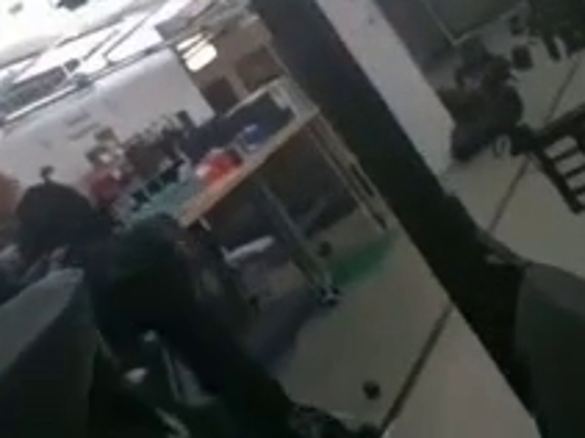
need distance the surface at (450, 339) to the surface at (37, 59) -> 2.54 m
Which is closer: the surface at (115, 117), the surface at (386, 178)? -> The surface at (386, 178)
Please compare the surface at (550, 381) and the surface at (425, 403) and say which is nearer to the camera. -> The surface at (550, 381)
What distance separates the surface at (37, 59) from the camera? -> 4.62 m
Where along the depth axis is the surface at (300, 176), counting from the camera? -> 5.19 m
